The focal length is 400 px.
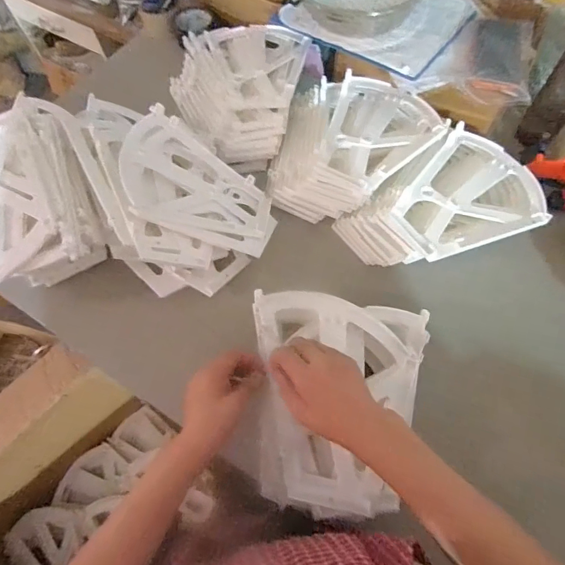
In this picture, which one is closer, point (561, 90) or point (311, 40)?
point (561, 90)

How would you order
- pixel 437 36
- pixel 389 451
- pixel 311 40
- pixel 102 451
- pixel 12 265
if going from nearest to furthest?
pixel 389 451 → pixel 12 265 → pixel 437 36 → pixel 311 40 → pixel 102 451

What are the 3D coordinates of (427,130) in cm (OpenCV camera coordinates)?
(24.6, -25.7, 67.2)

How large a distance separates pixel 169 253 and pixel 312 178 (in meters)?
0.262

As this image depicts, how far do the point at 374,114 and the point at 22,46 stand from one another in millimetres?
1987

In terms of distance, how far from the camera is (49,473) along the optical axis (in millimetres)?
1142

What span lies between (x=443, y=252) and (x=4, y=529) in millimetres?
1332

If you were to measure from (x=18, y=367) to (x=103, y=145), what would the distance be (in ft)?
2.907

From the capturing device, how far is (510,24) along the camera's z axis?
0.676 m

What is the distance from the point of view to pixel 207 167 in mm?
668

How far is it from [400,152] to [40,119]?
55.8 centimetres

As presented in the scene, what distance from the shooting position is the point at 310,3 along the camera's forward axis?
694 mm

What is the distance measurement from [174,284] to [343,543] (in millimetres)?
413

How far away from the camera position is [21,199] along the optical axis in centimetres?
55.9

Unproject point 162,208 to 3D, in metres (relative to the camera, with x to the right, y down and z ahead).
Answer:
(-0.178, -0.110, 0.588)

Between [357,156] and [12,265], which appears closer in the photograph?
[12,265]

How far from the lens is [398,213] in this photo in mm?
580

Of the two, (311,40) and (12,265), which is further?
(311,40)

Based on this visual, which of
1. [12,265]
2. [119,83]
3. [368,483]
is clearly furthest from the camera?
[119,83]

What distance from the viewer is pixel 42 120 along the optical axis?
60.2cm

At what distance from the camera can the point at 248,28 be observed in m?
0.815

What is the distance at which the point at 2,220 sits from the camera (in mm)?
561

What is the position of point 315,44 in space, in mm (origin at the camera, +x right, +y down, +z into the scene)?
(63, -460, 768)
